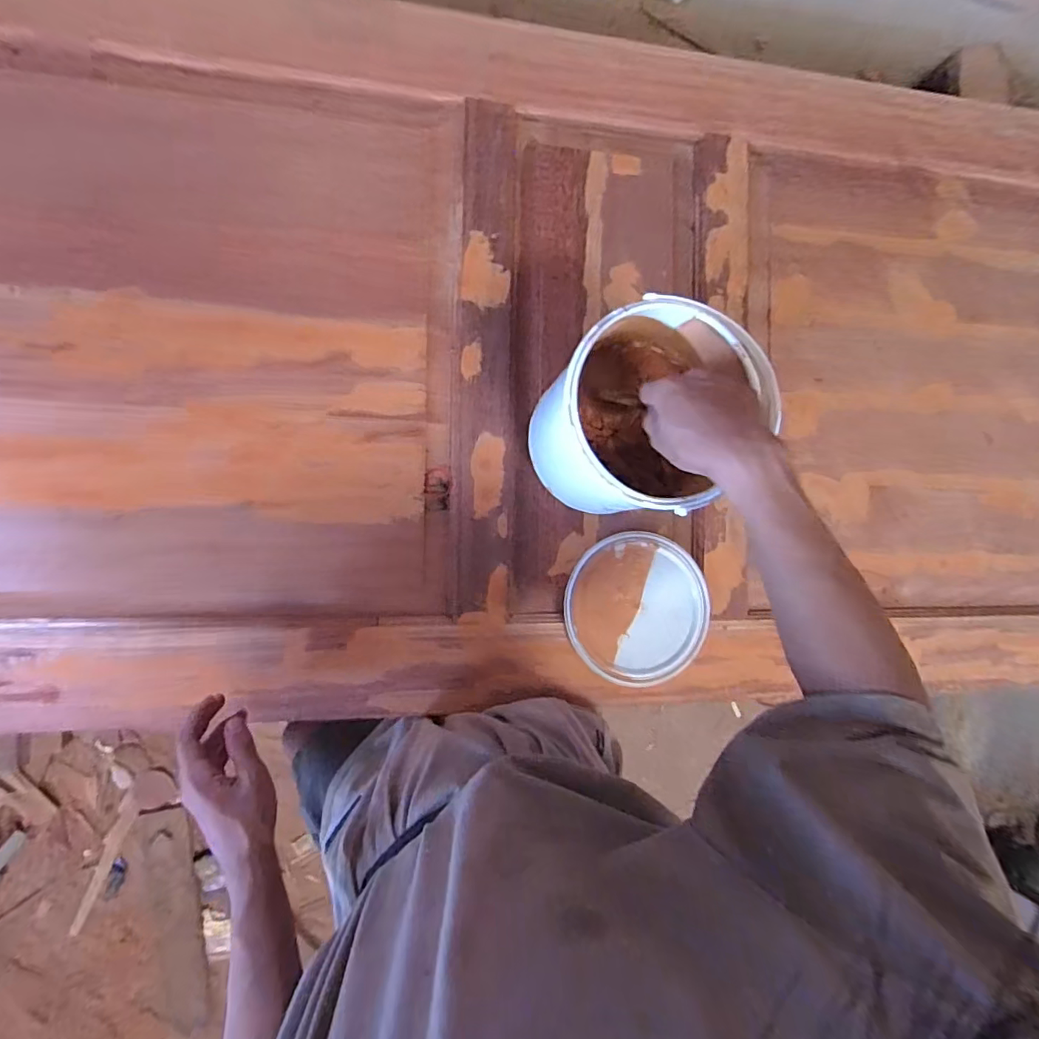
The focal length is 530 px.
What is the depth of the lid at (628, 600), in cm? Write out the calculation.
Opposite edges: (636, 531), (636, 688)
True span ≈ 18.6 cm
Span in the image = 688 - 531 = 157 px
Depth = focal length · true span / span in the image = 530 · 18.6 / 157 = 62.8 cm
